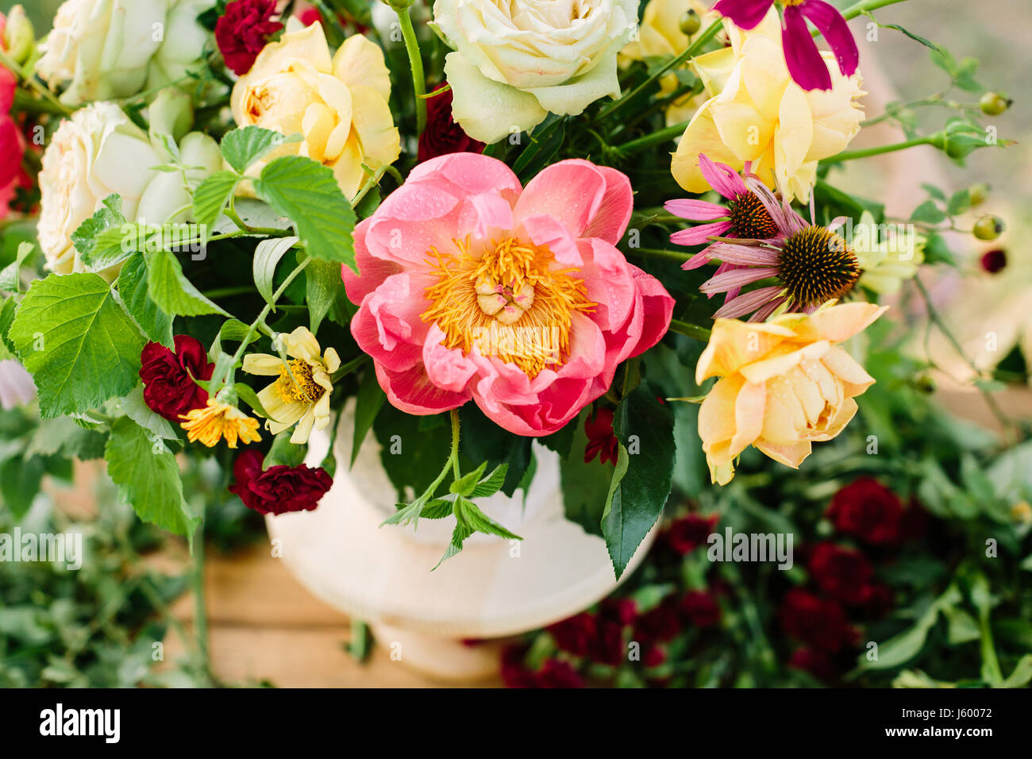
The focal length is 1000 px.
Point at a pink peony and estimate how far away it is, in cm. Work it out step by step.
Position in the image: (501, 289)
Endpoints: (346, 286), (671, 298)
Apparent size = √((671 − 346)² + (298 − 286)²) = 325 px
True size ≈ 14.0 cm
Depth = focal length × true size ÷ apparent size = 1000 × 14.0 ÷ 325 = 43.1 cm
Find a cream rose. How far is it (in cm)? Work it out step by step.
Position in the image: (766, 116)
Endpoints: (691, 117), (863, 112)
Apparent size = √((863 − 691)² + (117 − 112)²) = 172 px
True size ≈ 7.4 cm
Depth = focal length × true size ÷ apparent size = 1000 × 7.4 ÷ 172 = 43.0 cm
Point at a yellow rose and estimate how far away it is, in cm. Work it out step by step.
Position in the image: (780, 385)
Endpoints: (704, 445), (886, 306)
Apparent size = √((886 − 704)² + (445 − 306)²) = 229 px
True size ≈ 9.2 cm
Depth = focal length × true size ÷ apparent size = 1000 × 9.2 ÷ 229 = 40.2 cm
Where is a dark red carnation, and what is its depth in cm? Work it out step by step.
Position in the image: (278, 485)
Endpoints: (233, 477), (325, 493)
Apparent size = √((325 − 233)² + (493 − 477)²) = 93 px
True size ≈ 4.3 cm
Depth = focal length × true size ÷ apparent size = 1000 × 4.3 ÷ 93 = 46.2 cm
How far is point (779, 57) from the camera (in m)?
0.42
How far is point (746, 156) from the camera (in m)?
0.44
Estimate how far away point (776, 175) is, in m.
0.43
